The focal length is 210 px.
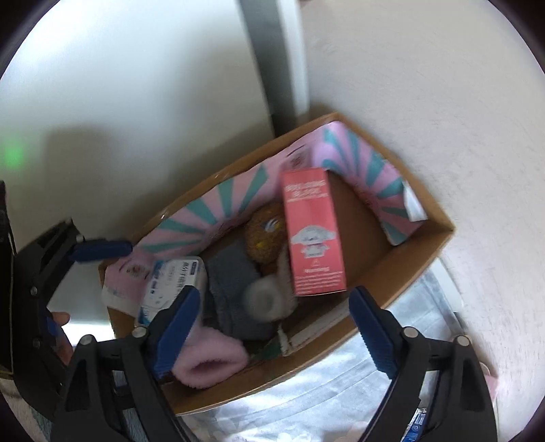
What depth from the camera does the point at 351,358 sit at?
190 millimetres

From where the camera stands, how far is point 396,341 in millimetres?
58

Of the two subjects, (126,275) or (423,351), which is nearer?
(423,351)

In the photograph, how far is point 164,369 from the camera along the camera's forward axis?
2.21 inches

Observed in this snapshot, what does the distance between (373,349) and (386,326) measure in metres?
0.013

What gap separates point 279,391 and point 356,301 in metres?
0.185

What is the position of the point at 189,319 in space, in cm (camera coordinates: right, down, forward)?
(-3.9, 4.4, 8.6)

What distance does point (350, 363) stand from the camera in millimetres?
188

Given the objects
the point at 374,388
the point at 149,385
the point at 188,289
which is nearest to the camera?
the point at 149,385

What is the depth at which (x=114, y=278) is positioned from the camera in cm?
17.0

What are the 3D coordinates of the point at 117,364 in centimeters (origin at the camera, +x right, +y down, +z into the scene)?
(-5.6, 5.0, 4.7)

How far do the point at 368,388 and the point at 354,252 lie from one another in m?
0.170

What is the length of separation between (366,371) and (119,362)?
9.50 inches

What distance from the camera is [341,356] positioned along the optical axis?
0.193 metres

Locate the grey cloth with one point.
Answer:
(232, 282)

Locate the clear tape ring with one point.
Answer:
(262, 299)

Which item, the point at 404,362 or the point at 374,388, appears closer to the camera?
the point at 404,362

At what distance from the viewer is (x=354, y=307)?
94mm

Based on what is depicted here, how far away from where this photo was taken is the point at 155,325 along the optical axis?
6.8 centimetres
